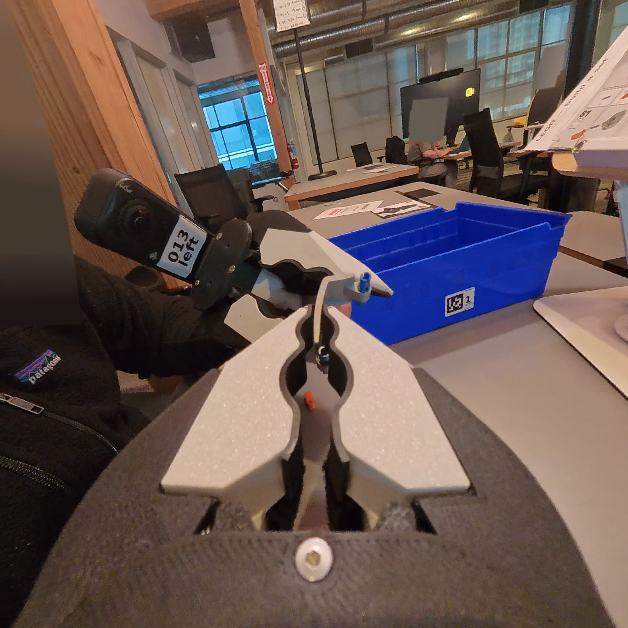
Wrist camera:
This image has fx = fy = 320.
Camera-to-pixel (207, 28) range, in cm? A rough figure will do.
=> ~507 cm
Work out how far pixel (586, 156) is from pixel (16, 411). Measure in cm. A rough figure will do.
=> ~54 cm
Estimate the camera's range to pixel (617, 384). Measure in cm. A rough figure will do.
=> ~27 cm
Which of pixel (614, 299) and pixel (16, 411) is the camera farther from?
=> pixel (614, 299)
Could you estimate how far pixel (586, 156) is from the camera, in cm? A rough figure will do.
=> ~32 cm
Estimate depth: pixel (360, 348). Measure in cm. A rough figure will do.
=> ~10 cm
Compute the norm of the vector from pixel (177, 218) to pixel (617, 384). Measure in cm. A rough figure will do.
=> ~38 cm
